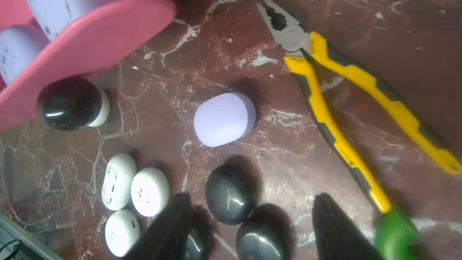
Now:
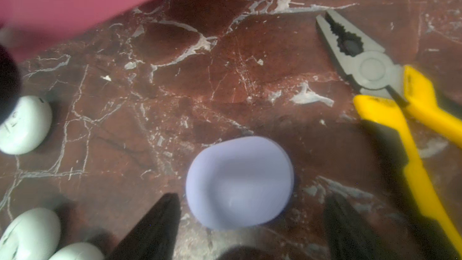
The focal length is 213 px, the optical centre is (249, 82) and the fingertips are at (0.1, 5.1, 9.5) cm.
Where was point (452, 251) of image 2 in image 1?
[332, 137]
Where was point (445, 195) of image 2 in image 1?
[341, 109]
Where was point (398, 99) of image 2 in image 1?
[307, 56]
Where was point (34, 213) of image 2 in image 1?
[118, 156]
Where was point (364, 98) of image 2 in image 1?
[287, 58]
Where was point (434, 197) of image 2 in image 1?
[326, 111]
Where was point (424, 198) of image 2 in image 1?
[319, 113]
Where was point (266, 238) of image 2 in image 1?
[246, 148]
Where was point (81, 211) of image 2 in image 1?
[143, 152]
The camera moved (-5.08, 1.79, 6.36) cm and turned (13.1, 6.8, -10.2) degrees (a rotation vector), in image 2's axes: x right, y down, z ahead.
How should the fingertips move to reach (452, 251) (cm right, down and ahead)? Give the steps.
In image 1: (332, 137)
Lens distortion: small
Corrected for the turn = (332, 137) rotated by (-13.1, -6.8, 10.2) degrees = (295, 203)
Parallax in x = 295 - 452 = -157 px
Pixels from centre = 295 - 249 = 46 px
Depth = (focal length * move right - pixels from centre * move ahead) / parallax = (213 * (-5.08) - 46 * 6.36) / (-157) = (-1082.04 - 292.56) / (-157) = -1374.6 / (-157) = 8.8 cm
Right of the camera ~ 8.4 cm
Down from the camera ~ 6.6 cm
Offset = (right, down, depth) - fingertips = (8.4, 6.6, 8.8) - (0.1, 5.1, 9.5) = (8.3, 1.5, -0.7) cm
Would closing now pinch that exact spot? no
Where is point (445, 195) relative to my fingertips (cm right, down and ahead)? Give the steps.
In image 1: (341, 109)
Lens distortion: small
Corrected for the turn = (341, 109) rotated by (-13.1, -6.8, 10.2) degrees = (307, 173)
Parallax in x = 307 - 445 = -138 px
Pixels from centre = 307 - 249 = 58 px
Depth = (focal length * move right - pixels from centre * move ahead) / parallax = (213 * (-5.08) - 58 * 6.36) / (-138) = (-1082.04 - 368.88) / (-138) = -1450.92 / (-138) = 10.5 cm
Right of the camera ~ 9.7 cm
Down from the camera ~ 5.2 cm
Offset = (right, down, depth) - fingertips = (9.7, 5.2, 10.5) - (0.1, 5.1, 9.5) = (9.6, 0.1, 1.0) cm
Would closing now pinch that exact spot? no
